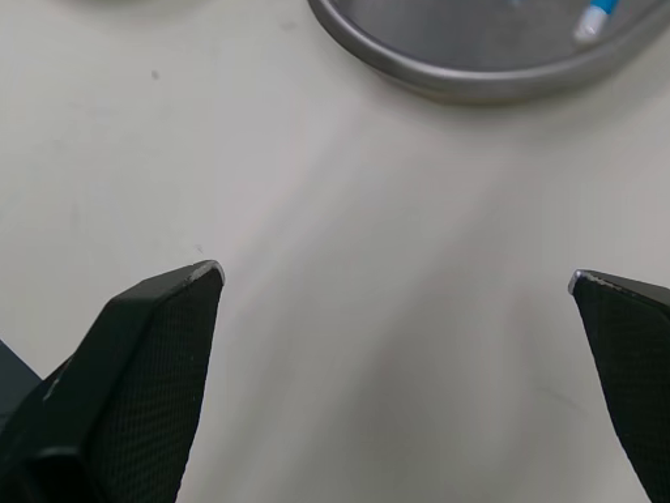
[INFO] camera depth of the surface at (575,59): 13.3 centimetres
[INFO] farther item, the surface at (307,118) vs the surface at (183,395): the surface at (307,118)
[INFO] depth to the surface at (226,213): 16.6 centimetres
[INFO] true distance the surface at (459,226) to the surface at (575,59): 5.5 centimetres
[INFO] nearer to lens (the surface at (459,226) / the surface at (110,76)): the surface at (459,226)
